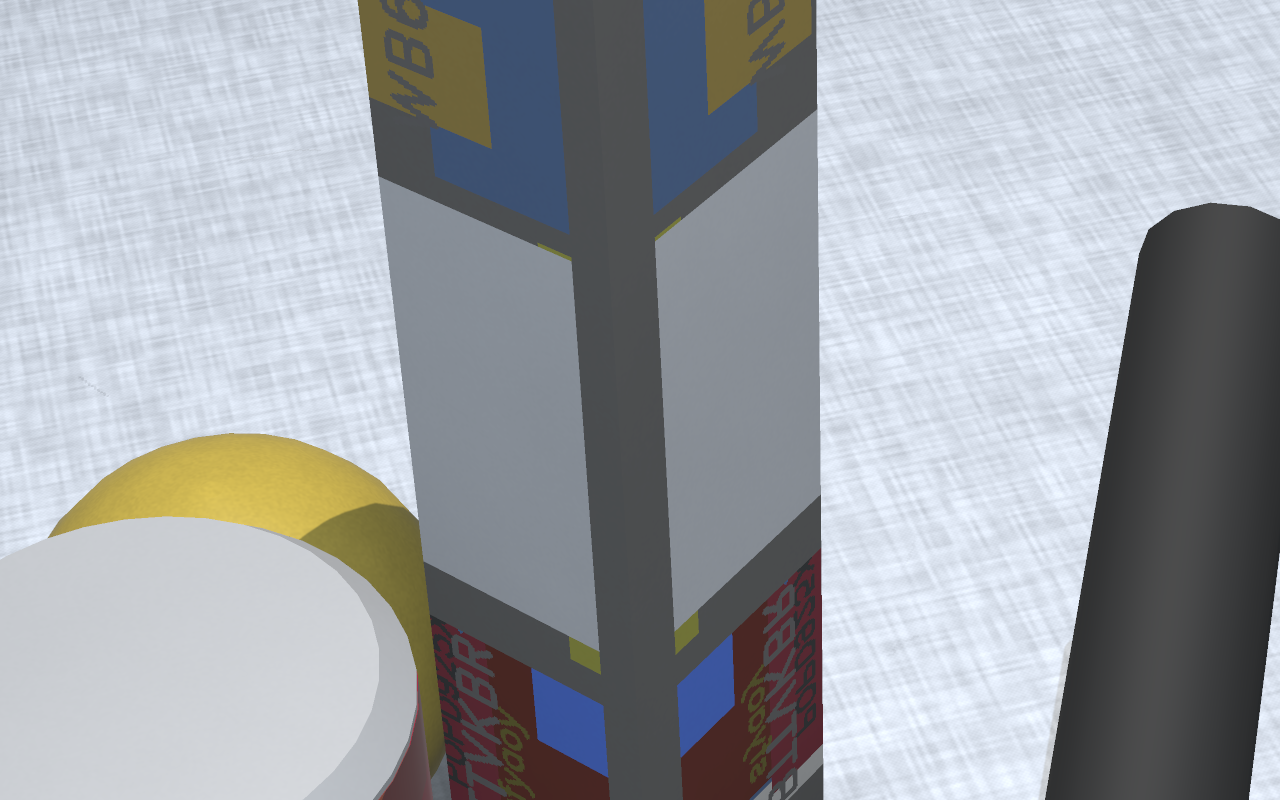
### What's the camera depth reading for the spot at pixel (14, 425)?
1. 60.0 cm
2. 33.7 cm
1.

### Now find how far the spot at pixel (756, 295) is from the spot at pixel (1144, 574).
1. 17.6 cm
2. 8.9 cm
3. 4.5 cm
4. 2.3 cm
2.

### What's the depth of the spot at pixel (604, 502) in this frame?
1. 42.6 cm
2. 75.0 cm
1.

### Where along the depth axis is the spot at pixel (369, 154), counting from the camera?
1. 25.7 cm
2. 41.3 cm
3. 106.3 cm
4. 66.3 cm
4.

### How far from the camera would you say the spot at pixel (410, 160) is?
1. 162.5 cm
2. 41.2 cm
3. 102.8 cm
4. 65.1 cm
2.

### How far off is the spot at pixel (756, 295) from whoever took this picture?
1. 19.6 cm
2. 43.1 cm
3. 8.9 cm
2.

